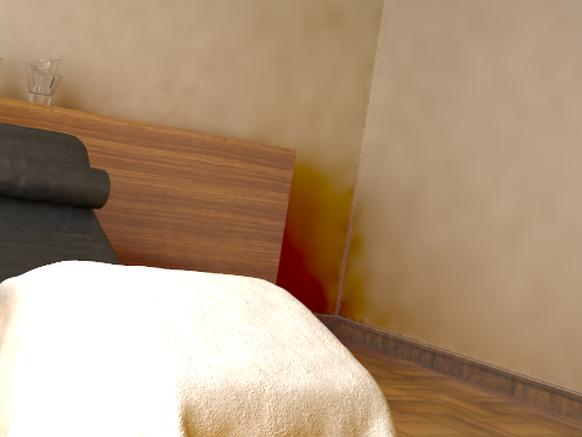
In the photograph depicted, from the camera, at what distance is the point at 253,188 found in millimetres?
4729

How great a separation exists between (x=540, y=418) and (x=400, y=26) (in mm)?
2124

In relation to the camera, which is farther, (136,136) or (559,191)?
(559,191)

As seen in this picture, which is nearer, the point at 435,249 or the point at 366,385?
the point at 366,385

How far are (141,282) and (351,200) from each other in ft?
11.1

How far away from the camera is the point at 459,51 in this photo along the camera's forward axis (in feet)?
17.2

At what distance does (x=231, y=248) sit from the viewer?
185 inches

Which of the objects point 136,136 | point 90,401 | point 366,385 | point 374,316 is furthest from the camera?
point 374,316

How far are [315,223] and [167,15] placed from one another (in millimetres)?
1375

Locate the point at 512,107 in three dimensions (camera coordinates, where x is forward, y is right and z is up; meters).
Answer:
(4.97, 0.99, 0.51)

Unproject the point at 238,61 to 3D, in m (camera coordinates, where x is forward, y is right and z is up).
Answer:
(5.13, -0.25, 0.76)

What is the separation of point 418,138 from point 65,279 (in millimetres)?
3269

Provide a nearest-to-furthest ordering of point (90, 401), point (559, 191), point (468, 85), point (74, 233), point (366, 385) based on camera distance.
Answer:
point (90, 401)
point (366, 385)
point (74, 233)
point (559, 191)
point (468, 85)

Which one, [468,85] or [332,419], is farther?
[468,85]

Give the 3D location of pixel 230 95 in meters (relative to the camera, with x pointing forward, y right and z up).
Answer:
(5.13, -0.29, 0.59)

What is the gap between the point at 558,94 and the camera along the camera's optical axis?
15.7 feet

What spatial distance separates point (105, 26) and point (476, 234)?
6.36 ft

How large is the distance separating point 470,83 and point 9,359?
320 cm

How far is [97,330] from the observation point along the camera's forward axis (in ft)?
7.29

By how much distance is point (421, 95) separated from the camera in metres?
5.40

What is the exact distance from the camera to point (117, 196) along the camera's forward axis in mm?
4310

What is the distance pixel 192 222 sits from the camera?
4555 millimetres

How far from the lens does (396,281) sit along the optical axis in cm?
542
